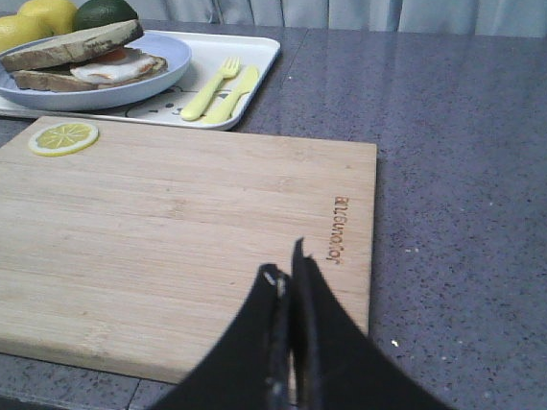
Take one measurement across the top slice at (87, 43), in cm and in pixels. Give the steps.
Physical size ≈ 15.6 cm
Edges: (4, 67), (141, 28)
Size in the image = √((141 − 4)² + (67 − 28)²) = 142 px
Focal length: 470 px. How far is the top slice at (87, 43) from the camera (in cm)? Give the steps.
Depth = focal length × physical size ÷ size in the image = 470 × 15.6 ÷ 142 = 51.6 cm
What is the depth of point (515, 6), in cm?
68.3
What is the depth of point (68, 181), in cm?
37.8
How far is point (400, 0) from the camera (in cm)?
72.6
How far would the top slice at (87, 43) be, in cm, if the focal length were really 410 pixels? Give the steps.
Depth = focal length × physical size ÷ size in the image = 410 × 15.6 ÷ 142 = 45.0 cm
